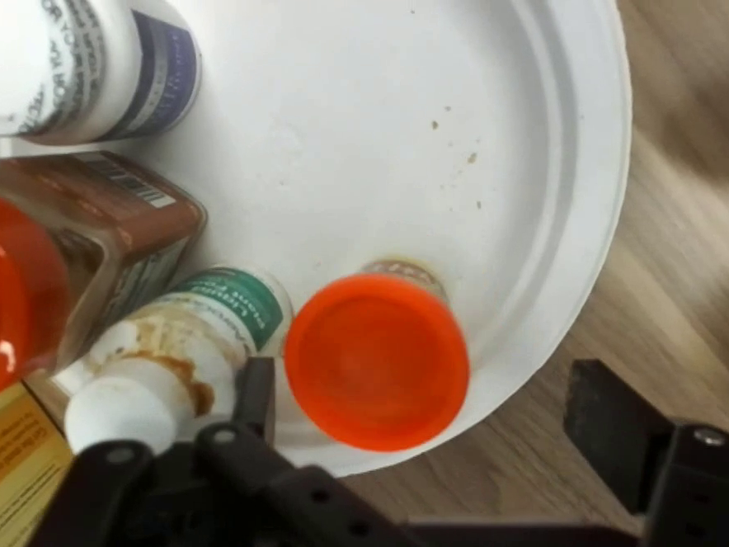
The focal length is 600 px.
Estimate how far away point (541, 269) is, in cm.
19.1
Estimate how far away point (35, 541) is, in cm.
8.9
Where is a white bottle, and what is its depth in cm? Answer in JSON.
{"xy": [159, 368], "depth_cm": 13.9}
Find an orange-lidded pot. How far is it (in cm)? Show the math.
Pixel: (375, 343)
Opposite edges: (337, 281), (419, 444)
Span in the image = sqrt((419 - 337)^2 + (444 - 281)^2) = 182 px
Actual span: about 5.1 cm
Depth = focal length * actual span / span in the image = 600 * 5.1 / 182 = 16.8 cm
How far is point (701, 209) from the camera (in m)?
0.20
